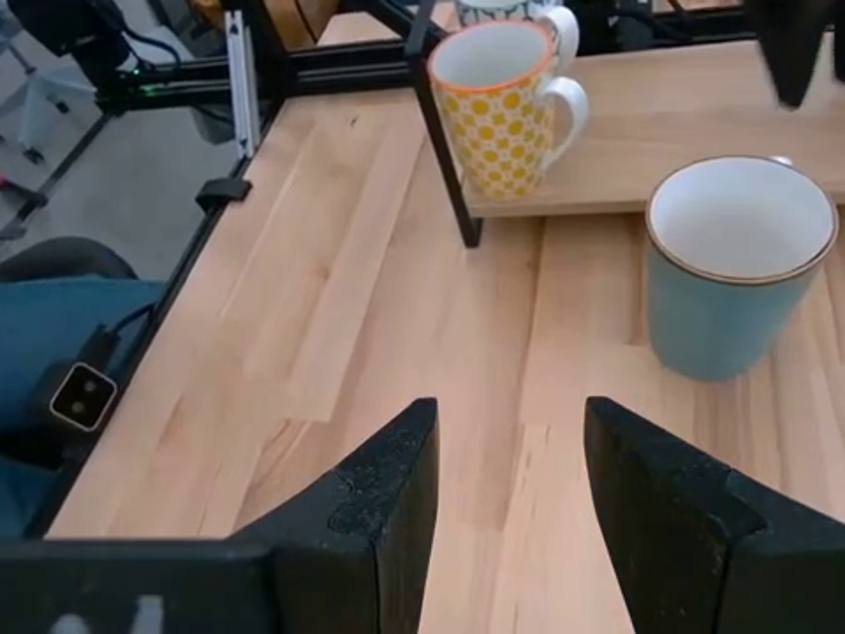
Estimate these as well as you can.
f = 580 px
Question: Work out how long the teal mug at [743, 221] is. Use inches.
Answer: 5.2 inches.

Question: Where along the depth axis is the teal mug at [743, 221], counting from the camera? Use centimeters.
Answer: 30.8 centimeters.

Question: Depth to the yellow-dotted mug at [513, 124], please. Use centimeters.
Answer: 38.2 centimeters.

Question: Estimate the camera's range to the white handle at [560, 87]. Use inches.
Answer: 14.5 inches.

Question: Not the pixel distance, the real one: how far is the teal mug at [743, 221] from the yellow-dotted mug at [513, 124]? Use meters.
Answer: 0.159 meters.

